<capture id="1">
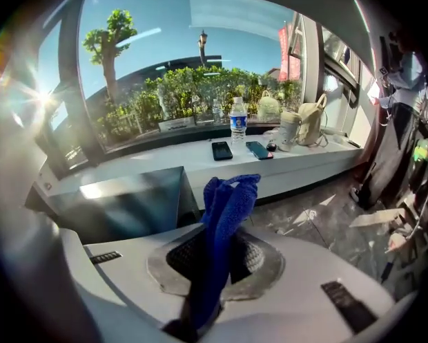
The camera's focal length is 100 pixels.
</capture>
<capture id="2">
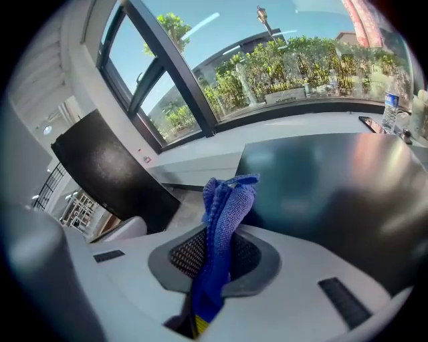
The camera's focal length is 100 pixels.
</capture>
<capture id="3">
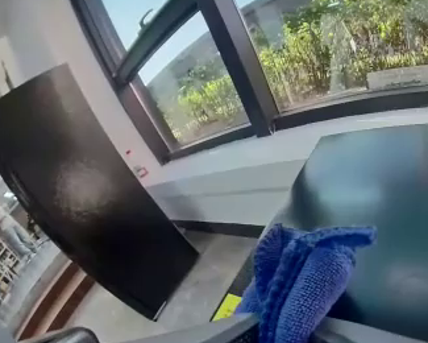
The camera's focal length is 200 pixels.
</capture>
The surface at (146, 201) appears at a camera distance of thirty-five inches.
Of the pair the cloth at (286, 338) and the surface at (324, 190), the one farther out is the surface at (324, 190).
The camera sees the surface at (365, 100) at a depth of twenty-one inches.
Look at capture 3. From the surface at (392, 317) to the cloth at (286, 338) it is three inches.
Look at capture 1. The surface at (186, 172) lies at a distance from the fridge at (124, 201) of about ten inches.
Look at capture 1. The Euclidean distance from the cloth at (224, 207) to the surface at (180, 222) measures four inches.
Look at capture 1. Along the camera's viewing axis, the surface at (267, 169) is eighteen inches out.
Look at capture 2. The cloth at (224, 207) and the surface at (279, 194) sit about three inches from each other.
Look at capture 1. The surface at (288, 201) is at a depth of twenty-six inches.
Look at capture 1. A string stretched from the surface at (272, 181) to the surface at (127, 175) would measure twenty-nine inches.
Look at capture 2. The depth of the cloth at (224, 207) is four inches.
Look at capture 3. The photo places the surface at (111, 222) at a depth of thirty-two inches.
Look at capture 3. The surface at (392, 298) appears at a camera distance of three inches.
